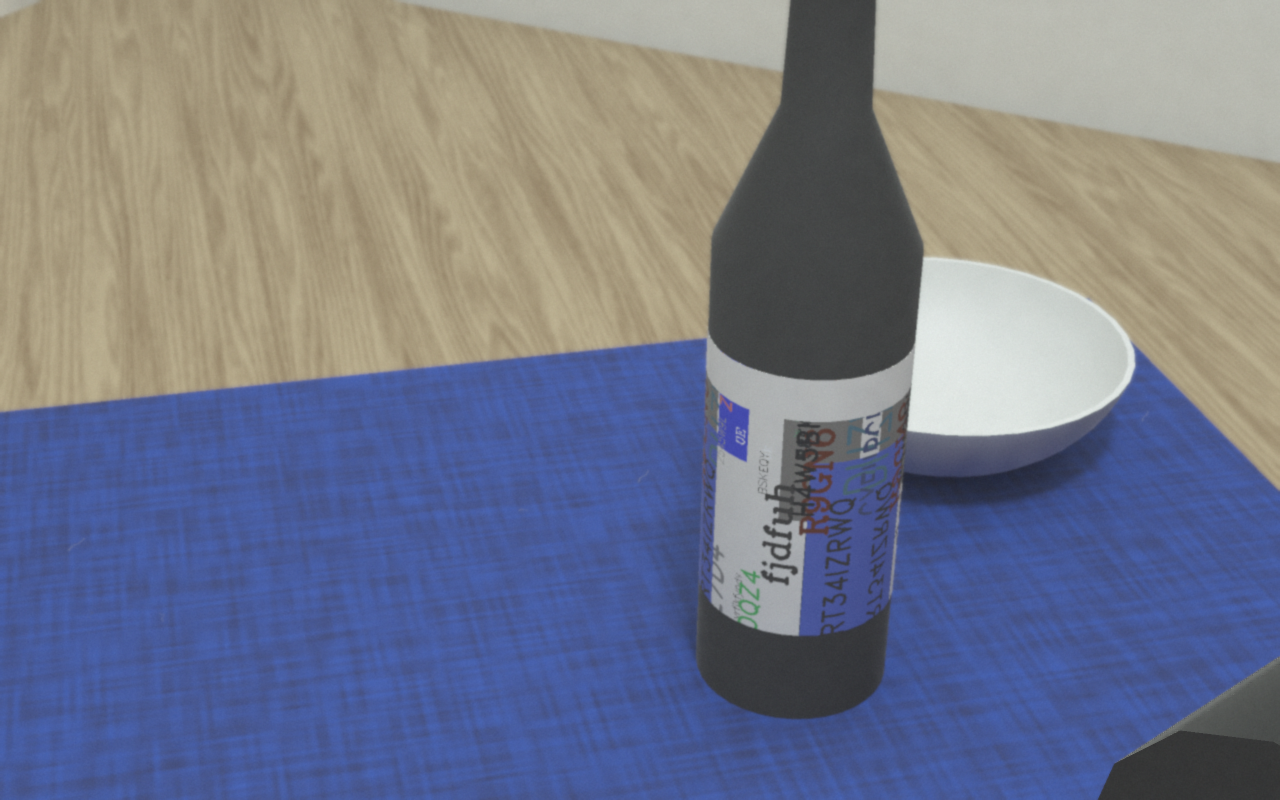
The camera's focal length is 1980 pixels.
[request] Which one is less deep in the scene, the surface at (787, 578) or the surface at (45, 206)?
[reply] surface at (787, 578)
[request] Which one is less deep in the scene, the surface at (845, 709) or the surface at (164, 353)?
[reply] surface at (845, 709)
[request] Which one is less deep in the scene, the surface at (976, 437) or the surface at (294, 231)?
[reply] surface at (976, 437)
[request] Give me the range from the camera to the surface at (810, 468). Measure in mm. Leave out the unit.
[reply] 709
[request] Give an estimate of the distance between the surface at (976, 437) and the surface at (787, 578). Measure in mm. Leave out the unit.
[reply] 163
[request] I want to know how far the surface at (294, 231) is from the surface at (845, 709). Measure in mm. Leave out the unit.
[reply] 2104
